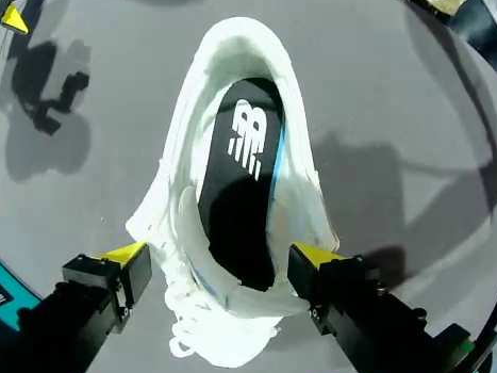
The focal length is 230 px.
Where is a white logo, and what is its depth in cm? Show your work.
Pixel: (250, 122)
Endpoints: (237, 137), (264, 142)
Span in pixels = √((264 − 237)² + (142 − 137)²) = 27 px
Actual span ≈ 2.1 cm
Depth = focal length × actual span / span in pixels = 230 × 2.1 / 27 = 17.9 cm
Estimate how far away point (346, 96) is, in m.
0.21
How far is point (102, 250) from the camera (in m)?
0.22
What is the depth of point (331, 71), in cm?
21.1
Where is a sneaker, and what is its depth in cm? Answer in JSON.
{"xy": [241, 148], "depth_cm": 17.1}
